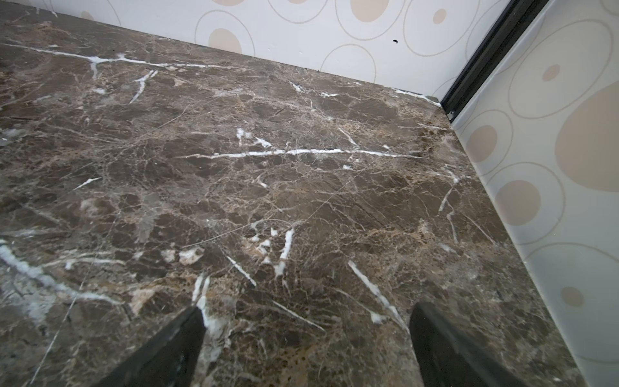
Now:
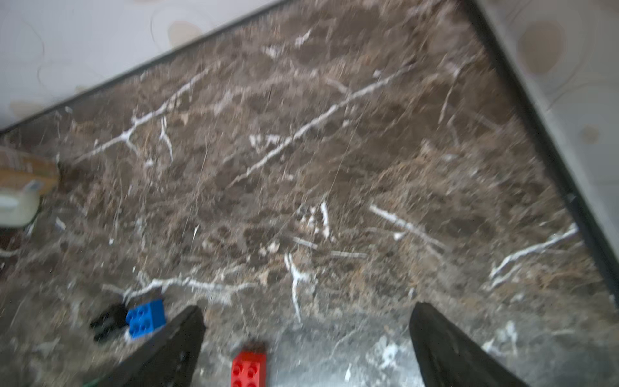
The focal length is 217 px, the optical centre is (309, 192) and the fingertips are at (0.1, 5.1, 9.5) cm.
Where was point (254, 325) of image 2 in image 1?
out of view
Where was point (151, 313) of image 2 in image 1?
out of view
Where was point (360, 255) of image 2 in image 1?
[315, 326]
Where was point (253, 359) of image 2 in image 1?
out of view
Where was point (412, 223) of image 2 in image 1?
[397, 307]
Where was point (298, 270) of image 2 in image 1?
[208, 309]
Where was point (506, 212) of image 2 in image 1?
[512, 343]
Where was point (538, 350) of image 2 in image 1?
out of view
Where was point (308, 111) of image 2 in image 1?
[311, 140]
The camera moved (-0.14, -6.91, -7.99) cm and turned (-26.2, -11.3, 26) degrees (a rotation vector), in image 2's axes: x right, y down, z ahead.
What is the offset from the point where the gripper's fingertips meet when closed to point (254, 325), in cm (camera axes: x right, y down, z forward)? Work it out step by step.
Match in image 1: out of view, so can't triangulate
Depth: about 25.4 cm
Right of the camera: about -6.4 cm
Down from the camera: about 14.6 cm
Offset = (right, down, depth) - fingertips = (-6.4, 14.6, 25.4) - (0.1, 5.1, 9.5) = (-6.5, 9.5, 15.9) cm
Would the fingertips close on that exact spot? no
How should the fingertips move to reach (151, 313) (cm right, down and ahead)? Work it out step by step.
Match in image 1: out of view, so can't triangulate
Depth: about 26.2 cm
Right of the camera: about -19.1 cm
Down from the camera: about 13.7 cm
Offset = (right, down, depth) - fingertips = (-19.1, 13.7, 26.2) - (0.1, 5.1, 9.5) = (-19.2, 8.6, 16.7) cm
Would the fingertips close on that exact spot? no
